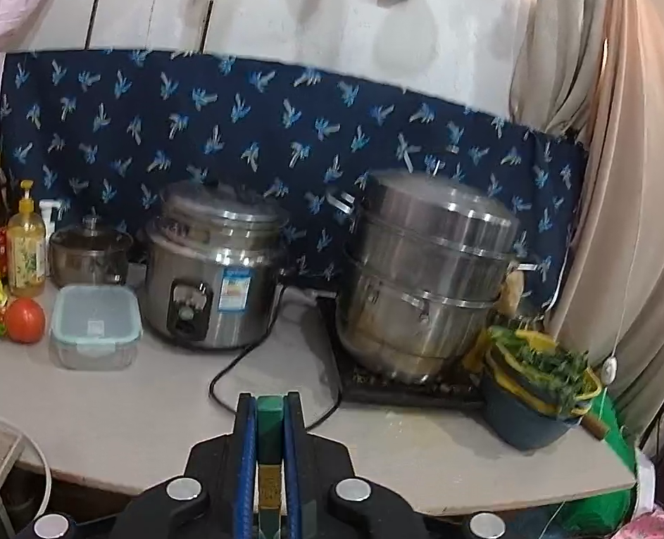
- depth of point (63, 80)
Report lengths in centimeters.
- Looks like 75.0 centimeters.
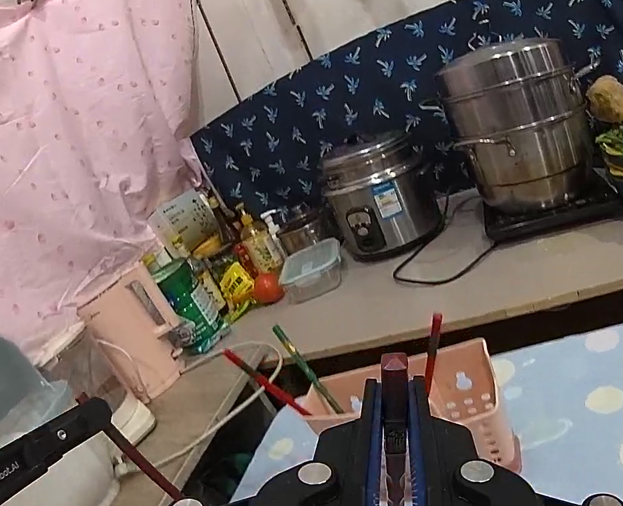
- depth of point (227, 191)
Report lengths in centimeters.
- Looks like 138.4 centimeters.
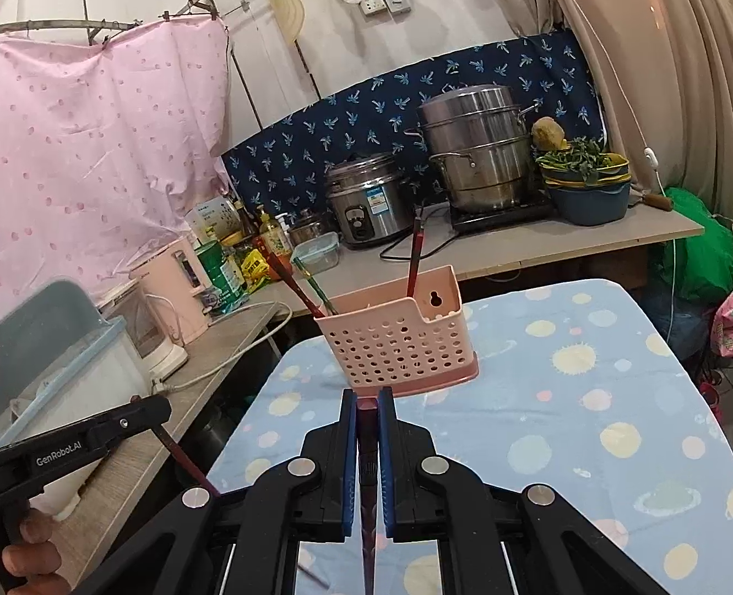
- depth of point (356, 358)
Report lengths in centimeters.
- Looks like 45.7 centimeters.
